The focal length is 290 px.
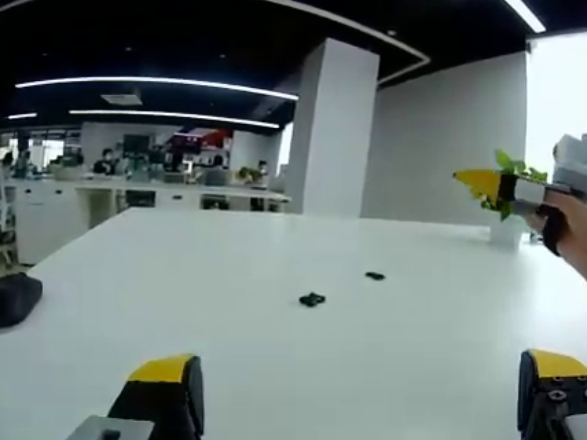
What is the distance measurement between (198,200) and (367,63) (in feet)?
7.69

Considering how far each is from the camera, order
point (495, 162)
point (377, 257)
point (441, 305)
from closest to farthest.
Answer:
point (441, 305) < point (377, 257) < point (495, 162)

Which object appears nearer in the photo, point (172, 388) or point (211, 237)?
point (172, 388)

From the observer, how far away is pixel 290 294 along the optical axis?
0.37 m

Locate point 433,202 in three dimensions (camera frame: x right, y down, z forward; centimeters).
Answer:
(151.4, -19.4, 290.5)

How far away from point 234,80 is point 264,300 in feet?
16.00

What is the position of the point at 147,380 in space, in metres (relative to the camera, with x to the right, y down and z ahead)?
(-0.055, 0.054, 0.083)

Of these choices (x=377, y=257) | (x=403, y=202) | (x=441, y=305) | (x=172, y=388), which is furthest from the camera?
(x=403, y=202)

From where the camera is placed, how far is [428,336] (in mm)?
263

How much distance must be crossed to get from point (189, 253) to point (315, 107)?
2.71 metres

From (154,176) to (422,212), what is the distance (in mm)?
3535

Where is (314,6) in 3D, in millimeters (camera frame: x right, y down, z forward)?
(86, -2092, 2305)

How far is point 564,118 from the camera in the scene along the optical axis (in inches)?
59.61

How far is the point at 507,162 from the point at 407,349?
1.10 meters

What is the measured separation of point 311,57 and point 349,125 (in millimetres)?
1016

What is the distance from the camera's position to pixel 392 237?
880mm

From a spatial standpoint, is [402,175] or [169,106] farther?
[169,106]

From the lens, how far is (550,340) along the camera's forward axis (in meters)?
0.22

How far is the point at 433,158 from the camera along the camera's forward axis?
9.565 ft

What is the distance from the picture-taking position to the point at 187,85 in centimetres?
473.6

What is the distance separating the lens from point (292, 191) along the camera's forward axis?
10.923 feet

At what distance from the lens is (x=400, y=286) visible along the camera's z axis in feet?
1.38

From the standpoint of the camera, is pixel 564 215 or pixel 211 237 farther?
pixel 211 237
